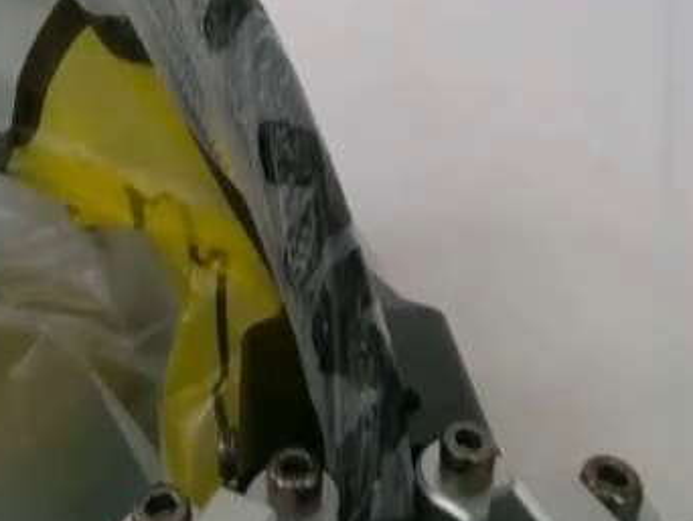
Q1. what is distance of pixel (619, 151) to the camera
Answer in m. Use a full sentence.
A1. Along the camera's viewing axis, pixel (619, 151) is 0.400 m out.

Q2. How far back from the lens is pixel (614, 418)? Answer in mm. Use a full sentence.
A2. The range from the camera to pixel (614, 418) is 429 mm.

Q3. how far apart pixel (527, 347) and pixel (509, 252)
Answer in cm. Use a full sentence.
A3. Measured point to point, pixel (527, 347) and pixel (509, 252) are 4.7 cm apart.

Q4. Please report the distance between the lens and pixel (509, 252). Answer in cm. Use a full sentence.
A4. Relative to the camera, pixel (509, 252) sits at a depth of 40.5 cm.

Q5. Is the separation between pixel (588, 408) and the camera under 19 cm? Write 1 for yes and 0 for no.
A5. 0

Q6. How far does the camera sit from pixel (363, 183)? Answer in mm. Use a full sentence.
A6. In this image, the depth of pixel (363, 183) is roughly 390 mm.

